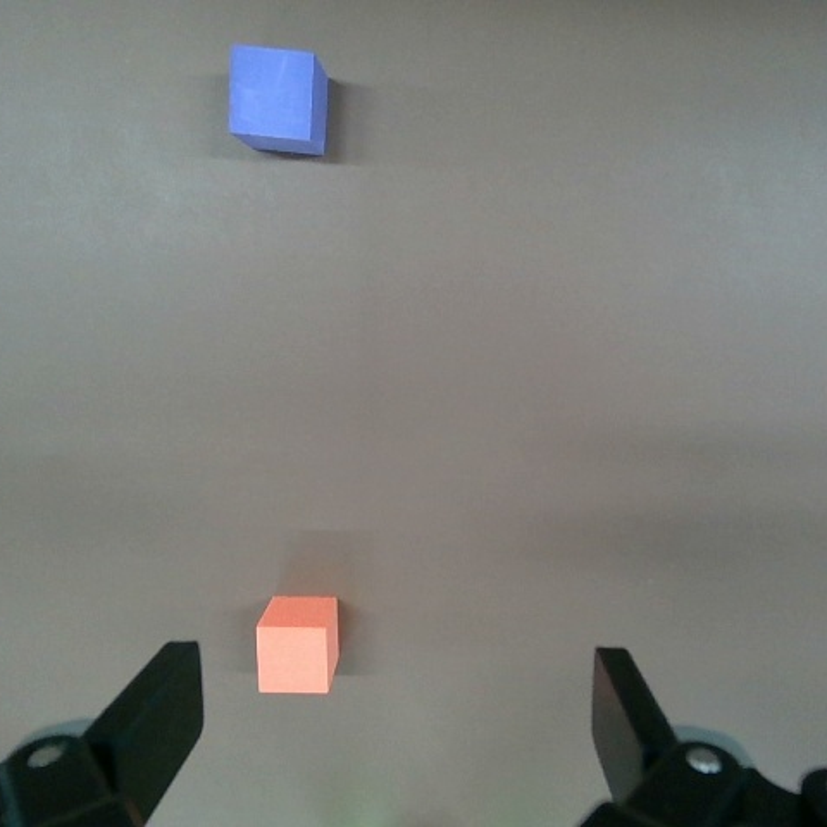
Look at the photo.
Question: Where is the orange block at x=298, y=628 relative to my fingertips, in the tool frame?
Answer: Left by 11.1 centimetres, down by 16.6 centimetres and forward by 38.5 centimetres

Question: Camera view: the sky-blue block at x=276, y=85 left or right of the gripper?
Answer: Left

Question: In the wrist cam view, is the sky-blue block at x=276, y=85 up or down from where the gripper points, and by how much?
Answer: Up by 25.8 centimetres

